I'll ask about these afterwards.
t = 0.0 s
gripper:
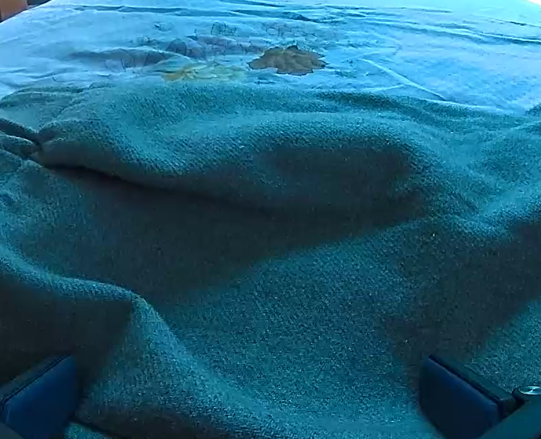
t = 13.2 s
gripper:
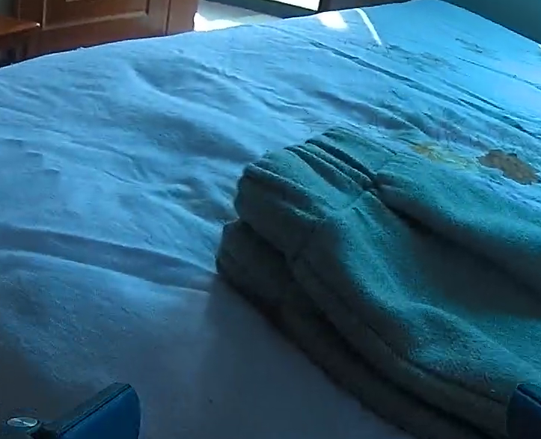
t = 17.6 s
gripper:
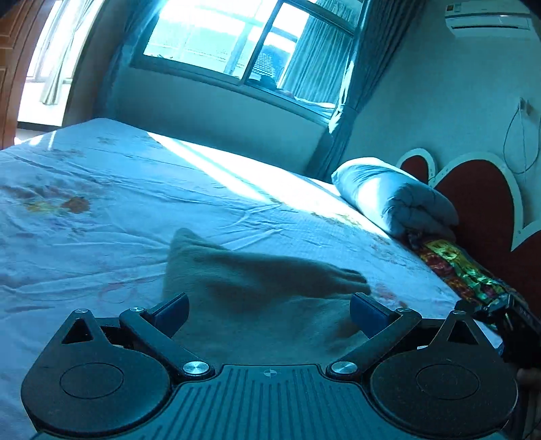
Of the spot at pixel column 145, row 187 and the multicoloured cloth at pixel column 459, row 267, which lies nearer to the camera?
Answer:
spot at pixel column 145, row 187
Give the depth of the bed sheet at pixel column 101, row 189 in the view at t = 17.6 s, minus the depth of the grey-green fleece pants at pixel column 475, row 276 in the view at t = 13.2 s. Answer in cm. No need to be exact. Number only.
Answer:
18
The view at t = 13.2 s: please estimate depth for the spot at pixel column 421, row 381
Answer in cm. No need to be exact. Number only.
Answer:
18
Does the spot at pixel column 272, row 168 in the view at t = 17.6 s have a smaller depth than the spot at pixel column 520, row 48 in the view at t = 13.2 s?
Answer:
Nope
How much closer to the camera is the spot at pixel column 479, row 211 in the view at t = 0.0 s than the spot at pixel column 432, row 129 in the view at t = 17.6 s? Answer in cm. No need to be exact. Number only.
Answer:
120
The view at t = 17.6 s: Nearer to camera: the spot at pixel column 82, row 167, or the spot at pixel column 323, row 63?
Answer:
spot at pixel column 82, row 167
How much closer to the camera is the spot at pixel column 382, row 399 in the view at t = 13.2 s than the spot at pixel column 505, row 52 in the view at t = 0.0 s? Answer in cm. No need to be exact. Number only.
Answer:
21
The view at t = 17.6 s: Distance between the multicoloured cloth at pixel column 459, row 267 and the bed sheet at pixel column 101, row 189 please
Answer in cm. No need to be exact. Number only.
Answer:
112
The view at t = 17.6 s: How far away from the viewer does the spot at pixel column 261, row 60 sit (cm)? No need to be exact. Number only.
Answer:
173
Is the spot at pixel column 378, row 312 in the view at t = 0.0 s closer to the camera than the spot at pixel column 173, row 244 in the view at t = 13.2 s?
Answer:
Yep
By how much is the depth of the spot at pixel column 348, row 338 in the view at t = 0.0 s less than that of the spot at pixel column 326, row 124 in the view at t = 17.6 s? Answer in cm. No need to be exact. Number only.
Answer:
171
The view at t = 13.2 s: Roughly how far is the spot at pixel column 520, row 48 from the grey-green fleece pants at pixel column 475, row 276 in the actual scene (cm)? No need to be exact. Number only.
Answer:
96
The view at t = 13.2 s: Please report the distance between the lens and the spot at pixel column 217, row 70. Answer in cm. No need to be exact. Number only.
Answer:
51
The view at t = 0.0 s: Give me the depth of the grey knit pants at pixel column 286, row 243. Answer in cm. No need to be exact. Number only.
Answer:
17
